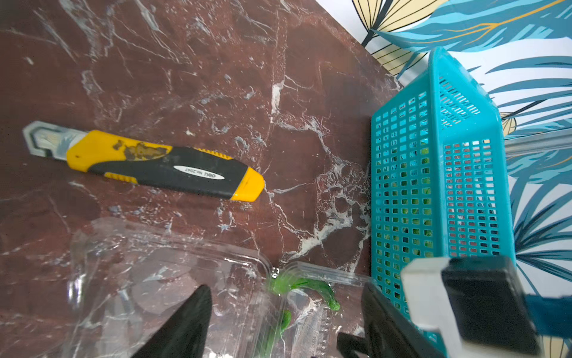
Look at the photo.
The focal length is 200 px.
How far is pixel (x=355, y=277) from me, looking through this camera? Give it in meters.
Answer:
0.275
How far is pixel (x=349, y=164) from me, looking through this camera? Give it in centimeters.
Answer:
29.0
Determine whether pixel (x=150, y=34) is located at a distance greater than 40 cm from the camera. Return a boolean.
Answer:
false
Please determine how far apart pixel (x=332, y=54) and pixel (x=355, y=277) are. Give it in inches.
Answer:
11.7
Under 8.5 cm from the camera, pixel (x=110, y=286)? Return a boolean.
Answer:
false
